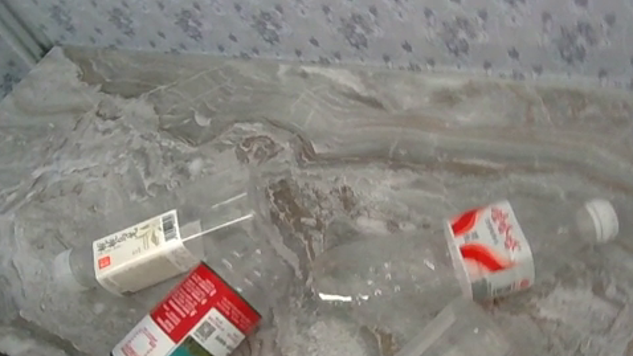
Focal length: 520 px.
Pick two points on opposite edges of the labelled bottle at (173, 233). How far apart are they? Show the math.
True size ≈ 20.7 cm
Edge pixels: (56, 280), (253, 202)
Size in the image = √((253 - 56)² + (280 - 202)²) = 212 px
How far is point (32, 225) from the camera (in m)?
0.552
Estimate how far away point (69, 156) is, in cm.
60.8
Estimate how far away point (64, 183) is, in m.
0.582
